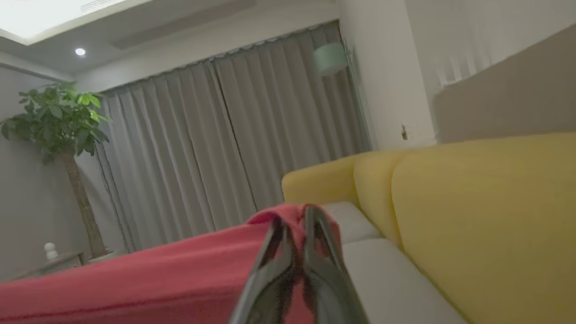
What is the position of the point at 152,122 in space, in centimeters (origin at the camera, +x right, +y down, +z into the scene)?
(-147.2, -42.2, 361.8)

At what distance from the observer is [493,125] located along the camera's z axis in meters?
1.068

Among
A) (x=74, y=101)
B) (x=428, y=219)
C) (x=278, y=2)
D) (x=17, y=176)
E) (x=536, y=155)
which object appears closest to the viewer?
(x=536, y=155)

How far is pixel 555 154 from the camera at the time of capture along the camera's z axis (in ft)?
1.558

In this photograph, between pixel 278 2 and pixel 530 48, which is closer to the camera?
pixel 530 48

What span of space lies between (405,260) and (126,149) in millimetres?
3425

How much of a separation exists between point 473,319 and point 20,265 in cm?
301.2

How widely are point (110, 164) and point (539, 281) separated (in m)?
3.985

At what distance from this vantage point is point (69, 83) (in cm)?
300.4

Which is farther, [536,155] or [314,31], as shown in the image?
[314,31]

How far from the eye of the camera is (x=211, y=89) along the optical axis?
3.557 metres

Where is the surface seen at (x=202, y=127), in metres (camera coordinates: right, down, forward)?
(-0.916, -0.367, 3.562)

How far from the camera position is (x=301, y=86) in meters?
3.473

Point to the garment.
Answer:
(72,323)

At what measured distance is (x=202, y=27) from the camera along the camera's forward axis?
3508mm

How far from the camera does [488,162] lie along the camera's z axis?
636 millimetres

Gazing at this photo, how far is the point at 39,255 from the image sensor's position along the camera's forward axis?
2573mm

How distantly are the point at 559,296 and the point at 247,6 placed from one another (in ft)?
11.388
